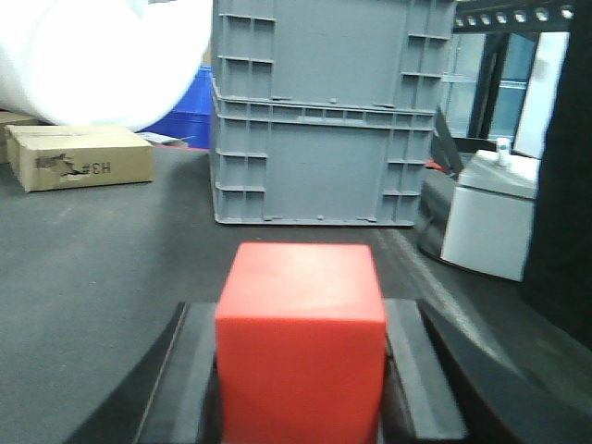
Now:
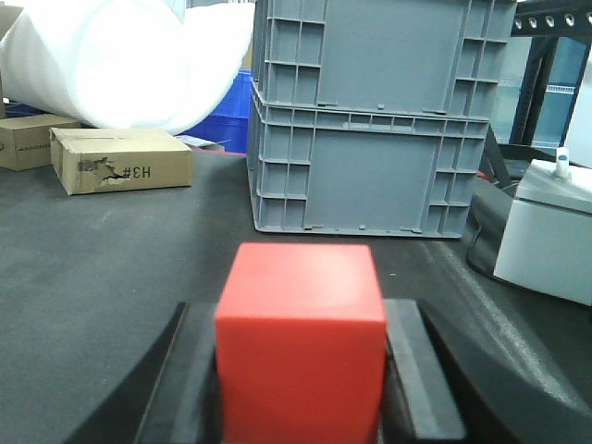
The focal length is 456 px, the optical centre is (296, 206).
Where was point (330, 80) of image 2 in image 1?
[283, 75]
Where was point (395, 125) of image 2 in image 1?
[347, 118]
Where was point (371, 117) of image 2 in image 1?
[324, 111]
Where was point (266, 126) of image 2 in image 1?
[222, 120]
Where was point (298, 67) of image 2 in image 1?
[251, 63]
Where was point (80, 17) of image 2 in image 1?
[34, 13]
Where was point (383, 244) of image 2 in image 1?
[340, 233]
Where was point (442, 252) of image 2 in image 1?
[395, 239]
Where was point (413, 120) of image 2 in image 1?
[363, 114]
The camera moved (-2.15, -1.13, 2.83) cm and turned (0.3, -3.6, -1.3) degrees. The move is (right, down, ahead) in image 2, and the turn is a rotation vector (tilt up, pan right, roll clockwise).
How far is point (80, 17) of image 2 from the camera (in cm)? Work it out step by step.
In image 1: (34, 13)
Lens distortion: small
Corrected for the turn = (34, 13) rotated by (-0.3, 3.6, 1.3) degrees = (76, 17)
Disparity in x = 76 − 80 = -4 px, too small to triangulate
Estimated depth ≈ 104.5 cm
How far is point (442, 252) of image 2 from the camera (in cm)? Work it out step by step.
In image 1: (395, 239)
Lens distortion: small
Corrected for the turn = (395, 239) rotated by (-0.3, 3.6, 1.3) degrees = (425, 245)
Disparity in x = 425 − 442 = -17 px
Pixels from centre = 425 − 296 = 129 px
Depth = (focal length × move right − pixels from centre × move ahead) ÷ disparity = (456 × (-2.15) − 129 × 2.83) ÷ (-17) = (-980.4 − 365.07) ÷ (-17) = -1345.47 ÷ (-17) = 79.1 cm
